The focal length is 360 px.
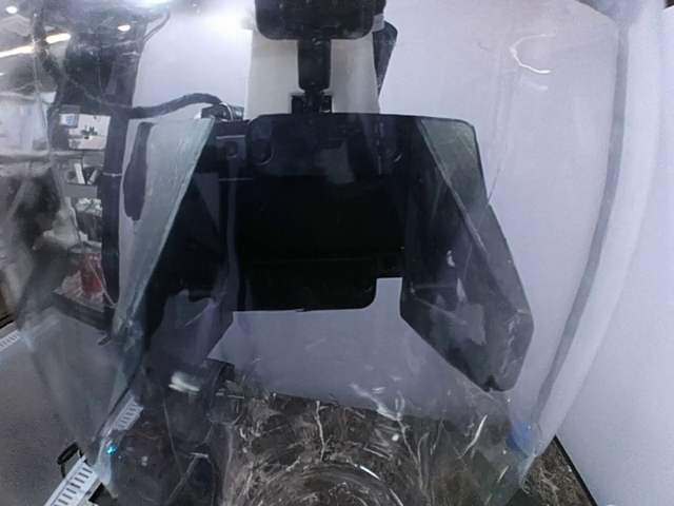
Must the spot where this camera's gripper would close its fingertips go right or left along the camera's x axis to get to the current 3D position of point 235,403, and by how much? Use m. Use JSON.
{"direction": "left", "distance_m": 0.167}

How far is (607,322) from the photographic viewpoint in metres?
0.569

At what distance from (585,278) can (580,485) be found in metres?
0.415

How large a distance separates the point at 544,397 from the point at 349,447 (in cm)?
46.8

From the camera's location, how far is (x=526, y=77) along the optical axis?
53.6 cm

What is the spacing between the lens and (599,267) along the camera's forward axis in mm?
597

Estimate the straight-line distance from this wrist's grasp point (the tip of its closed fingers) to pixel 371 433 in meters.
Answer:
0.567

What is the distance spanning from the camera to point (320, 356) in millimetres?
681

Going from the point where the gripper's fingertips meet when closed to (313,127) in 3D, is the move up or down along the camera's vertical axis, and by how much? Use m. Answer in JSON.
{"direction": "up", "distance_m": 0.091}

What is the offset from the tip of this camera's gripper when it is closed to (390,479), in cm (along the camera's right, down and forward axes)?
(9.7, 29.5, 38.6)

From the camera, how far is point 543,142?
0.563 metres

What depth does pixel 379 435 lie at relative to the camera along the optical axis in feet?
1.914

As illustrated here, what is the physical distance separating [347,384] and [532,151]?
22.44 inches

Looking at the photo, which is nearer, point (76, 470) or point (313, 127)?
point (313, 127)

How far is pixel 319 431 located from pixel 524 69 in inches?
29.36

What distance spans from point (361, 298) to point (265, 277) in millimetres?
36

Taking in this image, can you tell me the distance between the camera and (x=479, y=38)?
52.5 centimetres

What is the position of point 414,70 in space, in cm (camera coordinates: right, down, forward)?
(14.9, -31.3, 55.0)

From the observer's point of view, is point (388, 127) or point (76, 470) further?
point (76, 470)

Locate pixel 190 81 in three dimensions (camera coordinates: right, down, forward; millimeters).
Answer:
(-249, -312, 573)

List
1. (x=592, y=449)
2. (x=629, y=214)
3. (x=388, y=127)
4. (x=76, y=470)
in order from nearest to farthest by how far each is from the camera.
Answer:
(x=388, y=127) → (x=76, y=470) → (x=592, y=449) → (x=629, y=214)

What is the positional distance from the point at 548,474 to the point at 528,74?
2.413ft

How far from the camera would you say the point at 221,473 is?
442mm

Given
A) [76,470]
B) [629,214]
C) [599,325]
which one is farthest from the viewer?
[599,325]

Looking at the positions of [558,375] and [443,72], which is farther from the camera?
[558,375]

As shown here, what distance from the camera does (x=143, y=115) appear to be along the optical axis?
0.592 m

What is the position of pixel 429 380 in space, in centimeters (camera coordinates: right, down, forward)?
(20.2, 24.9, 66.8)
